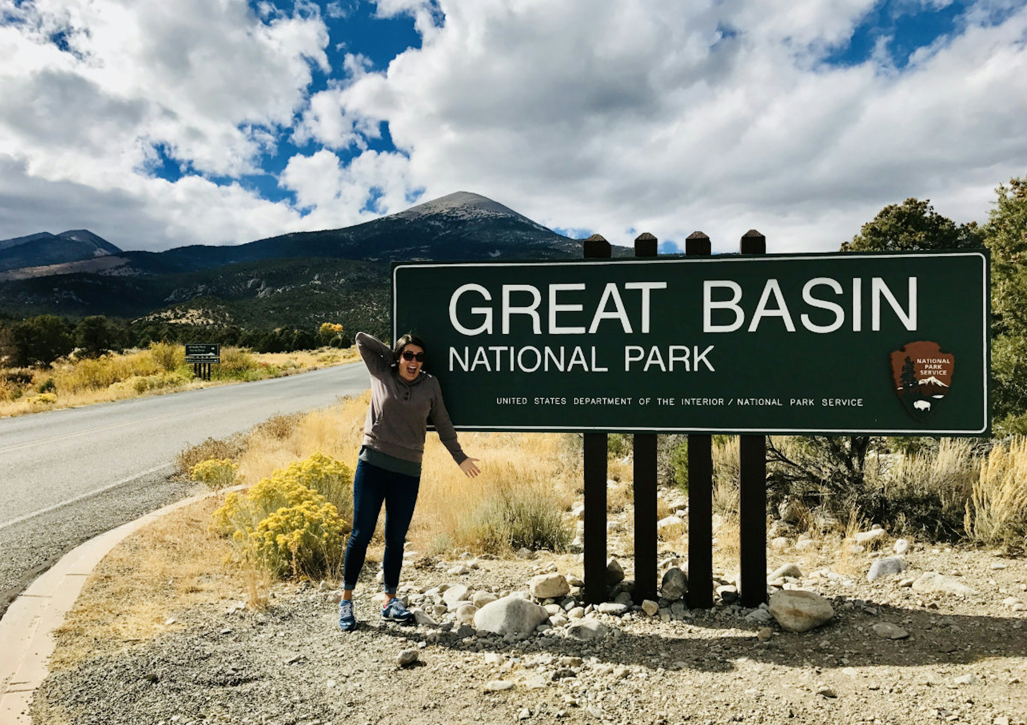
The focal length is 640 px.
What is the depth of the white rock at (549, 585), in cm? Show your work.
Opposite edges: (529, 589), (569, 584)
Actual span: about 27.9 cm
Apparent span = sqrt((569 - 529)^2 + (589 - 584)^2) = 40 px
Depth = focal length * actual span / apparent span = 640 * 27.9 / 40 = 446.4 cm
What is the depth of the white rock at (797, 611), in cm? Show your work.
Opposite edges: (768, 610), (834, 612)
Actual span: about 39.8 cm
Apparent span = sqrt((834 - 768)^2 + (612 - 610)^2) = 66 px
Depth = focal length * actual span / apparent span = 640 * 39.8 / 66 = 385.9 cm
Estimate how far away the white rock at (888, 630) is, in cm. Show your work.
Opposite edges: (871, 627), (909, 635)
Actual span: about 22.7 cm
Apparent span = sqrt((909 - 871)^2 + (635 - 627)^2) = 39 px
Depth = focal length * actual span / apparent span = 640 * 22.7 / 39 = 372.5 cm
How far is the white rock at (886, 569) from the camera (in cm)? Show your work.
Opposite edges: (867, 576), (906, 564)
Actual span: about 30.0 cm
Apparent span = sqrt((906 - 867)^2 + (576 - 564)^2) = 41 px
Depth = focal length * actual span / apparent span = 640 * 30.0 / 41 = 468.3 cm
